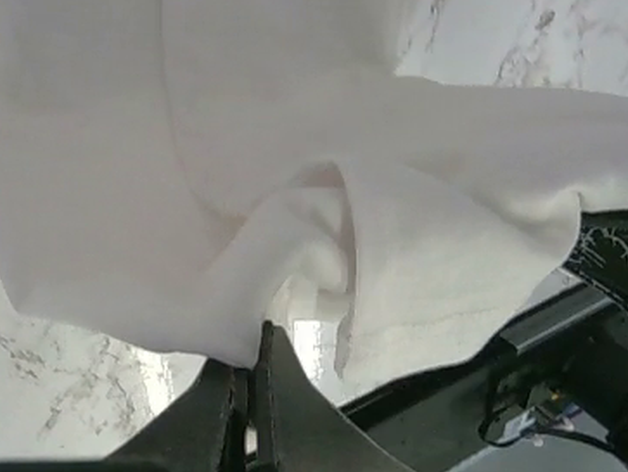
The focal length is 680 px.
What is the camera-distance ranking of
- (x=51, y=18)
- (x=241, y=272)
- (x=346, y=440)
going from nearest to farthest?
(x=346, y=440) < (x=241, y=272) < (x=51, y=18)

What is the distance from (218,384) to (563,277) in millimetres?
475

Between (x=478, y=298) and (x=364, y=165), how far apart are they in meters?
0.042

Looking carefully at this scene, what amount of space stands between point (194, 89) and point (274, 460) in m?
0.206

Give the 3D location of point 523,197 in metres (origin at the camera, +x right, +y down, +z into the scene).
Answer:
(0.047, -0.008, 0.158)

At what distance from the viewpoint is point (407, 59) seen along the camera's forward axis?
1.058 ft

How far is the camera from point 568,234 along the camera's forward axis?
16.5cm

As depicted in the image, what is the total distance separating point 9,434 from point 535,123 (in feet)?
0.853

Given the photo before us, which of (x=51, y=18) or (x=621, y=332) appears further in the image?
(x=621, y=332)

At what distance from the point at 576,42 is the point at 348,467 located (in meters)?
0.368

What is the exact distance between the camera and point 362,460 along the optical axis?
0.255 feet

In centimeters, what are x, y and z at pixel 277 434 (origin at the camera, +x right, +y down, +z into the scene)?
(-0.5, 2.5, 8.6)

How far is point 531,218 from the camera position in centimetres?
16.0

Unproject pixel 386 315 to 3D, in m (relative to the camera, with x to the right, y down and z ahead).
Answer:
(0.016, 0.018, 0.150)

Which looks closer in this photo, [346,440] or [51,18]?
[346,440]

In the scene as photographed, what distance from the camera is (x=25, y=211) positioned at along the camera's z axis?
9.36 inches

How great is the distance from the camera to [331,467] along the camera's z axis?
0.247 ft

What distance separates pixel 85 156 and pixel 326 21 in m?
0.113

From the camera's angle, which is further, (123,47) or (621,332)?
(621,332)

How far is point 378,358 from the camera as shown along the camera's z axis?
0.533ft

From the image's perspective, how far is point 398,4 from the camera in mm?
303

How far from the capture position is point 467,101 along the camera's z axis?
208mm

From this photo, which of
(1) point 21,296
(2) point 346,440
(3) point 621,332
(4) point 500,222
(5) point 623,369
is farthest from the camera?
(3) point 621,332
